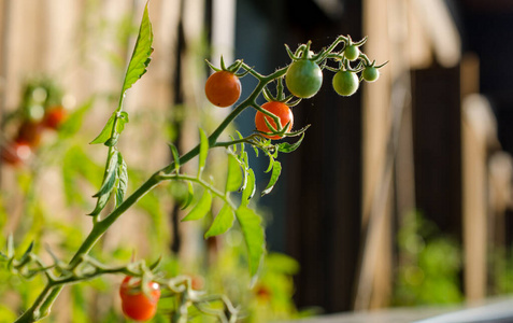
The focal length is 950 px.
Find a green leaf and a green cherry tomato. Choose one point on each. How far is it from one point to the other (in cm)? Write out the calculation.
Green leaf: pixel (140, 53), depth ≈ 58.3 cm
Green cherry tomato: pixel (303, 79), depth ≈ 55.0 cm
Gap across the image ≈ 10.1 cm
Depth gap = 58.3 − 55.0 = 3.3 cm
Distance = √(gap across the image² + depth gap²) = √(10.1² + 3.3²) = 10.6 cm
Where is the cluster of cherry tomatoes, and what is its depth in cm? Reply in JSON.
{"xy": [297, 86], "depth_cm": 54.9}
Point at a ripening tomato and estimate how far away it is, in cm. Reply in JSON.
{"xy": [279, 113], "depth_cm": 60.7}
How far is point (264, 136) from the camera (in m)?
0.585
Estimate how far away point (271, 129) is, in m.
0.581
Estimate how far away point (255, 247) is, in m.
0.618
